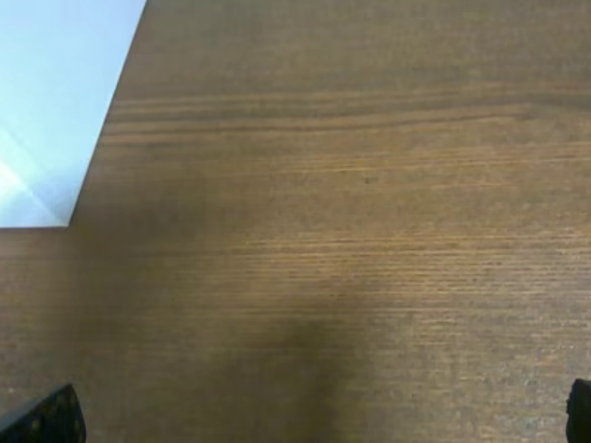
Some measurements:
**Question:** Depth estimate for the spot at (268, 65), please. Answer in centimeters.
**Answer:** 29

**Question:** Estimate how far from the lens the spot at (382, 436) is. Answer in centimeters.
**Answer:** 18

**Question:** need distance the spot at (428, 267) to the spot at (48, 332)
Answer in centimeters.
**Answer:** 17

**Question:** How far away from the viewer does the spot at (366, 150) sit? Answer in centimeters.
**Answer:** 25

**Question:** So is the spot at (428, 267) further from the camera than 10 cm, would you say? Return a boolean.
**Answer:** true

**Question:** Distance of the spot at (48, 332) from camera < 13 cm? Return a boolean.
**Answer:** false

